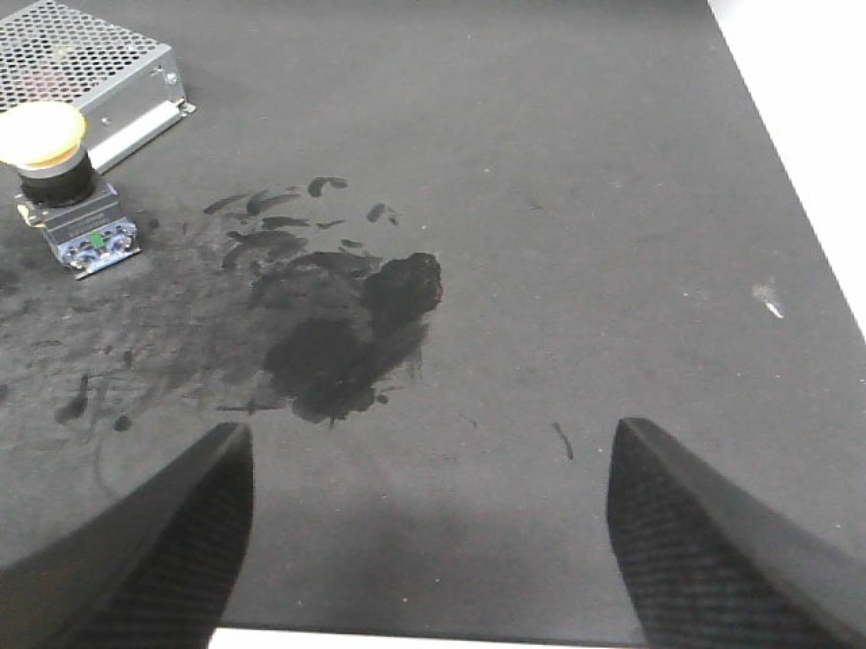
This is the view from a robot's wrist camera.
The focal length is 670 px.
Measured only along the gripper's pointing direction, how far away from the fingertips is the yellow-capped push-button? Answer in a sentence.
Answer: For the fingertips to be even with the yellow-capped push-button, the arm must advance 7.4 inches.
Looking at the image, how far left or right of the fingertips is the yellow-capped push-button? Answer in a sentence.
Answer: For the fingers to line up with the yellow-capped push-button, the hand should shift 6.4 inches to the left.
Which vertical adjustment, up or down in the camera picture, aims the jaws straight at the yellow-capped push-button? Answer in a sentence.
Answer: To be aimed dead at the yellow-capped push-button, I should move in my camera view up.
